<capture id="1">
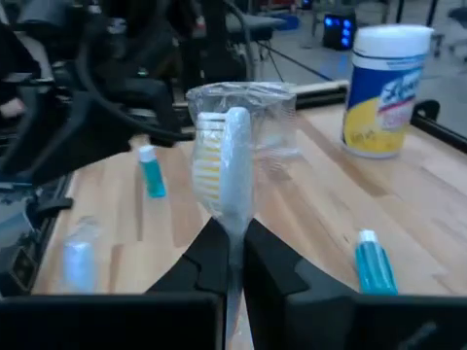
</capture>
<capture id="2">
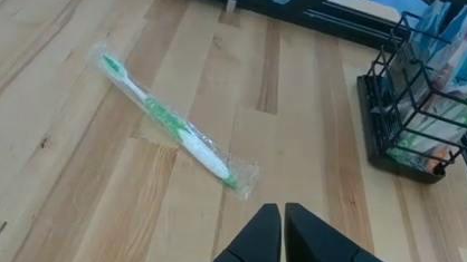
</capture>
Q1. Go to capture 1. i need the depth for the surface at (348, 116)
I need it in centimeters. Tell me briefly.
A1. Somewhere near 60.5 centimeters.

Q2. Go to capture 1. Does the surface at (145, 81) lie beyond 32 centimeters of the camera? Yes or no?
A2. no

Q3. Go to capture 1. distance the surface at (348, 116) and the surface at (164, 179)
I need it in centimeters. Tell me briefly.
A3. Looks like 36.0 centimeters.

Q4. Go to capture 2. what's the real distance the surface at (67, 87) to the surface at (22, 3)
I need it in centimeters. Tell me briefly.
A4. Estimated: 15.0 centimeters.

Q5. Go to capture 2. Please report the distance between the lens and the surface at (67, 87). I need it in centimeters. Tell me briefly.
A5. 33.9 centimeters, roughly.

